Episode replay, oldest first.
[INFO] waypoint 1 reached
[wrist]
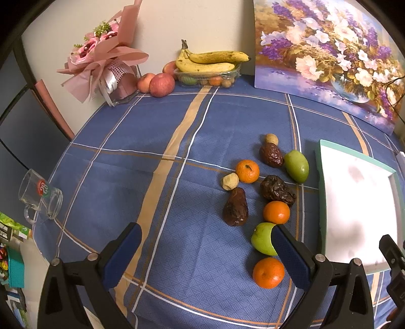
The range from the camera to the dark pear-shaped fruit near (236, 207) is eighteen centimetres.
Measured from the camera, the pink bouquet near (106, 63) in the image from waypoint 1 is twenty-five centimetres away.
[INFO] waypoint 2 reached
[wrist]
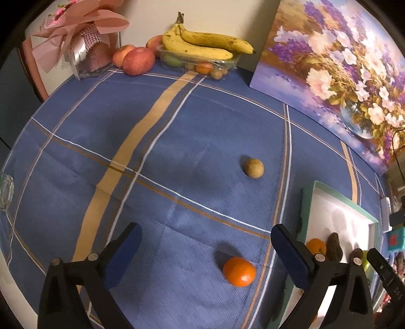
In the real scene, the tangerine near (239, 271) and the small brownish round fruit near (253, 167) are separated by thirteen centimetres, point to point.
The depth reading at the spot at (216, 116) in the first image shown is thirty-one centimetres.
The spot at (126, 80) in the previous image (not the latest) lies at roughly thirty-six centimetres from the camera.
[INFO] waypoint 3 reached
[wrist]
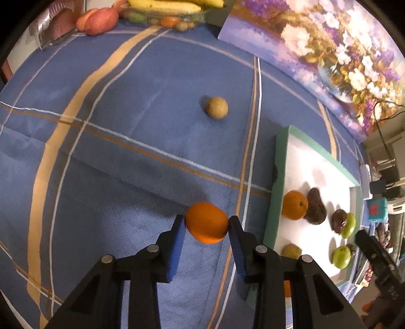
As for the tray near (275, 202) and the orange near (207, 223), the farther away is the tray.
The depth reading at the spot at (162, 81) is seventeen centimetres.
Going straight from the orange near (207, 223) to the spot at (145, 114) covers thirteen centimetres.
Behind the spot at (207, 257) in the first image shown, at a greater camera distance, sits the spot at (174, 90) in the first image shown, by twenty-three centimetres.
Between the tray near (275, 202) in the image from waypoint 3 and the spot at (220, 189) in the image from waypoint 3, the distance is six centimetres.
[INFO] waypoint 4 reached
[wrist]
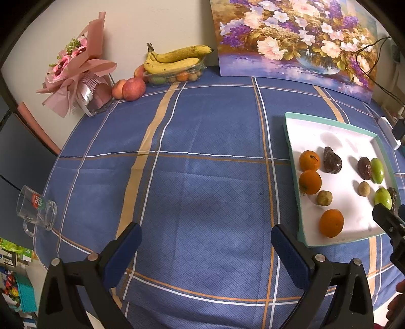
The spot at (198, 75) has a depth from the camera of thirty-eight centimetres.
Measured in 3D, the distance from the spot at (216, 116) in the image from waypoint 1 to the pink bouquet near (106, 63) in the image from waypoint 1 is thirty-three centimetres.
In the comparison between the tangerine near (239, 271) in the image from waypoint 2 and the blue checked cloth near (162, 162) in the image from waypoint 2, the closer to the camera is the tangerine.
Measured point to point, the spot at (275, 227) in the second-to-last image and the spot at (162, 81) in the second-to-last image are twenty-two centimetres apart.
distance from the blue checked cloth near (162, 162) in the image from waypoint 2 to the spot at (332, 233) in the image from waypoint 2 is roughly twenty-eight centimetres
